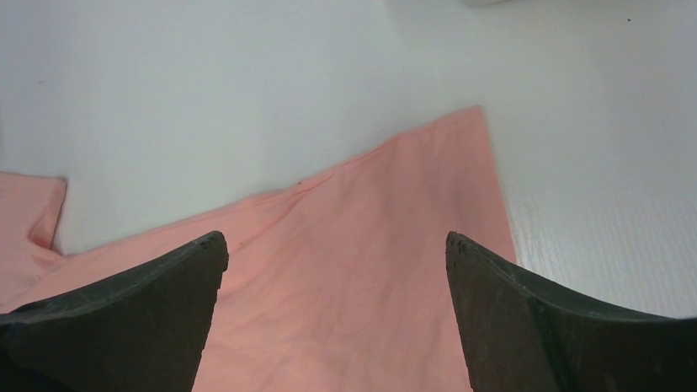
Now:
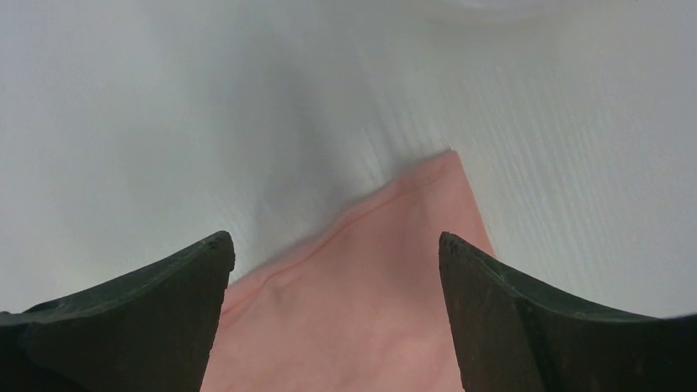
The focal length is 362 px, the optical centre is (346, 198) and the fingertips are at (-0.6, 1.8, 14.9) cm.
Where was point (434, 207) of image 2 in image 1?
[451, 152]
